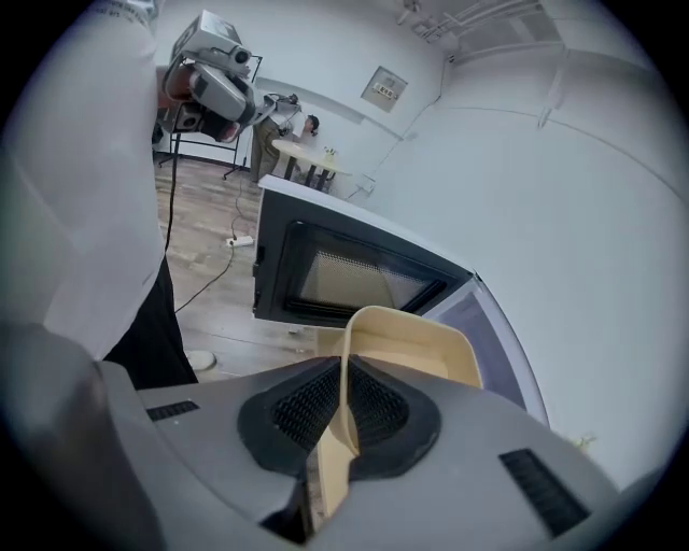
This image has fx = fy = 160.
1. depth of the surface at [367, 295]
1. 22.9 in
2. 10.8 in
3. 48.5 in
2
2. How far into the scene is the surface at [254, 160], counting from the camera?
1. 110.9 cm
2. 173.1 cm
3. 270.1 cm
2
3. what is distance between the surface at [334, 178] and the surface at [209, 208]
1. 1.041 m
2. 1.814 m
2
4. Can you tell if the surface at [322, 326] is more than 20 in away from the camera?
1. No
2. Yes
1
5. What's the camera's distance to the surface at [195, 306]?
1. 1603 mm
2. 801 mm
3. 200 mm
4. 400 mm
2
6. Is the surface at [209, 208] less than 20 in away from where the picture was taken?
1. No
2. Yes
1
